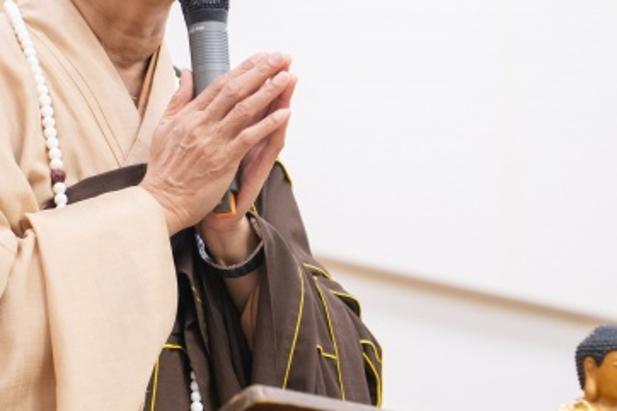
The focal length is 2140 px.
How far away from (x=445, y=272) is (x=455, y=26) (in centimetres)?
66

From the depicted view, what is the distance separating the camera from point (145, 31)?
9.44 feet

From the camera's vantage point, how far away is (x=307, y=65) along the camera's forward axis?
5.17 m

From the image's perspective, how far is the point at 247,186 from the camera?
2564 millimetres

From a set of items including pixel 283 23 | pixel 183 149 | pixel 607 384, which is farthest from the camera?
pixel 283 23

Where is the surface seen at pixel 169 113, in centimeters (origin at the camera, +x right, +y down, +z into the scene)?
(-17, -11, 256)

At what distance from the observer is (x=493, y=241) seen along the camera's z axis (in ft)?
17.9

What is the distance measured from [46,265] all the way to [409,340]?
2.94 meters

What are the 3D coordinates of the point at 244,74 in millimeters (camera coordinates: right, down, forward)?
(-74, -152, 2472)

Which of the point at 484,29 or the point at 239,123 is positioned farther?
the point at 484,29

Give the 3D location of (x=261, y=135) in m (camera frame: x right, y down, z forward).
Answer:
(-0.05, -0.08, 2.47)

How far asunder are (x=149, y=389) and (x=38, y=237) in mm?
248

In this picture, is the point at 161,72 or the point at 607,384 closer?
the point at 607,384

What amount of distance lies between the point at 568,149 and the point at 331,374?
317 cm

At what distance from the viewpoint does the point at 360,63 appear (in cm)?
529

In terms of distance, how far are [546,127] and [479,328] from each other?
0.60 metres

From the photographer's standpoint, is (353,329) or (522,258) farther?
(522,258)

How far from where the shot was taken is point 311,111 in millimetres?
5149

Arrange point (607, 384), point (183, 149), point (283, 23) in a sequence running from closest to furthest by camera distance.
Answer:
point (607, 384) → point (183, 149) → point (283, 23)

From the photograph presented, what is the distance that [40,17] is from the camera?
2.83 meters

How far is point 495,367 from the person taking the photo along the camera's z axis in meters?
5.45

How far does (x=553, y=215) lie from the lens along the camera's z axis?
5617 millimetres

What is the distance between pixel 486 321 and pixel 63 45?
9.22 ft
